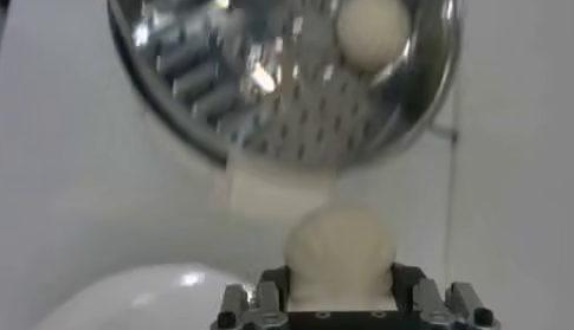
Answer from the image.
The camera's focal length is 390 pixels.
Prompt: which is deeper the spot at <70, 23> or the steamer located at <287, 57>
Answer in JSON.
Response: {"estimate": "spot at <70, 23>"}

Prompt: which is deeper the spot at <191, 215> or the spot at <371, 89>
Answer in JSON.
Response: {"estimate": "spot at <191, 215>"}

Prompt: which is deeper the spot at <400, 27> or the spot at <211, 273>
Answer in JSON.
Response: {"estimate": "spot at <211, 273>"}

